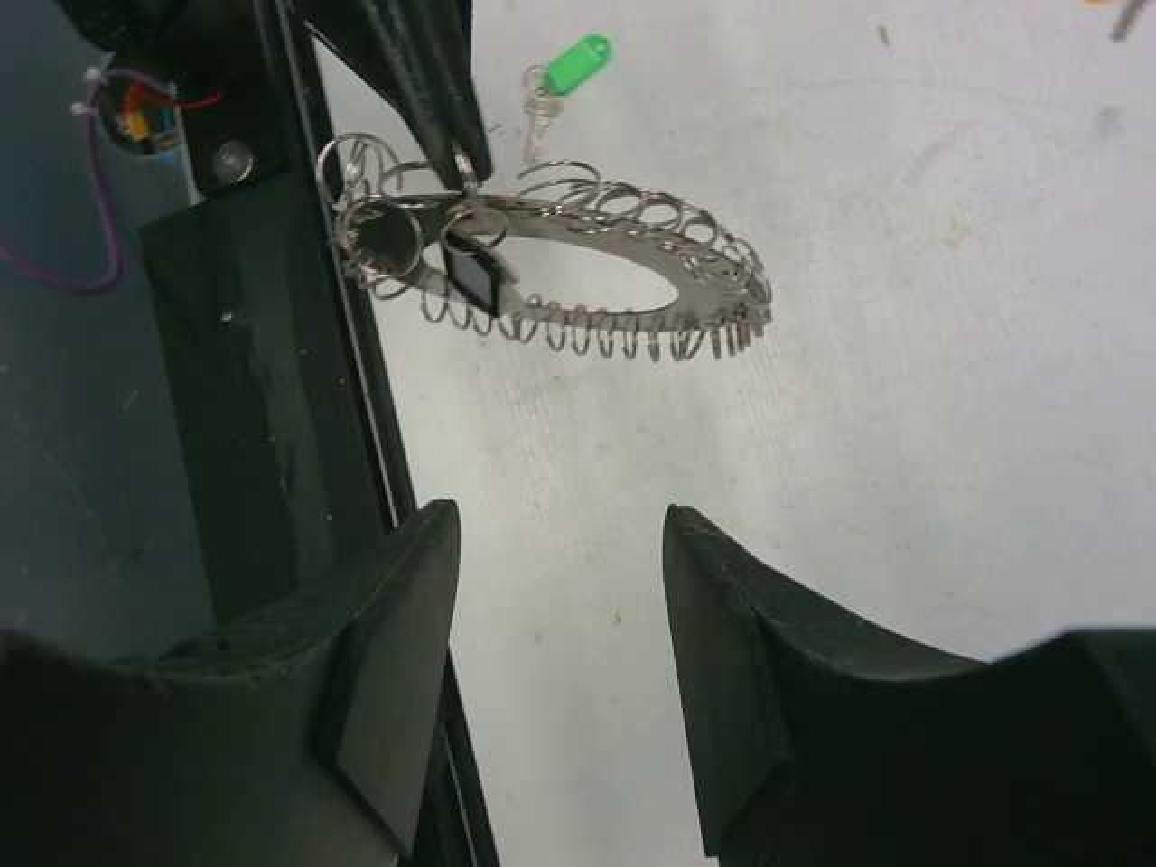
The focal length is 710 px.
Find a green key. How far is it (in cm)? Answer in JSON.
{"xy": [571, 67], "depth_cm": 44.3}
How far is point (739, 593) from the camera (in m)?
0.09
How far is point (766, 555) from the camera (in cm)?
40.6
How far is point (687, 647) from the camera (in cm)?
12.0
